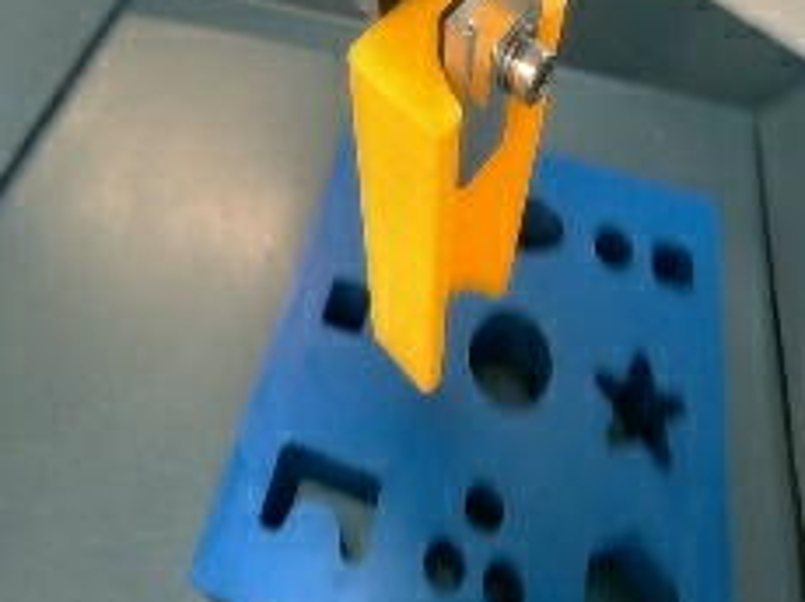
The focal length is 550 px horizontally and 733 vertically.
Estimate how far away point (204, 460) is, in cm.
30.8
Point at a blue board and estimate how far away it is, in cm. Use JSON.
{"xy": [558, 505], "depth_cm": 24.9}
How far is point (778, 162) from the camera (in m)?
0.381
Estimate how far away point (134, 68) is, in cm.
44.8
